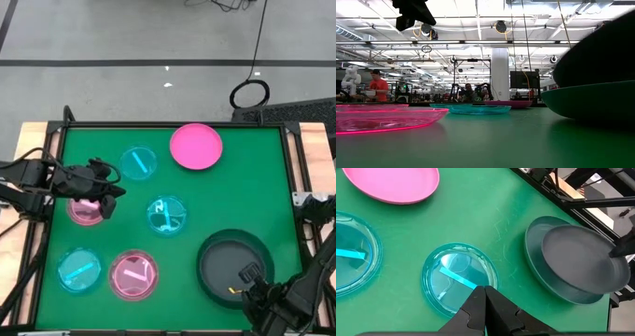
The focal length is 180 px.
* **fingertips to the large dark plate seen at [536, 269] along approach axis (inches):** 11.3
* **lateral move to align with the large dark plate seen at [536, 269] (inches; count left as positive):** -6.0
* **side offset from the gripper to the cyan plate seen at [459, 276] (inches; positive means left):** 0.9
* **forward gap from the fingertips along the gripper's pointing direction to the cyan plate seen at [459, 276] (inches):** 9.2
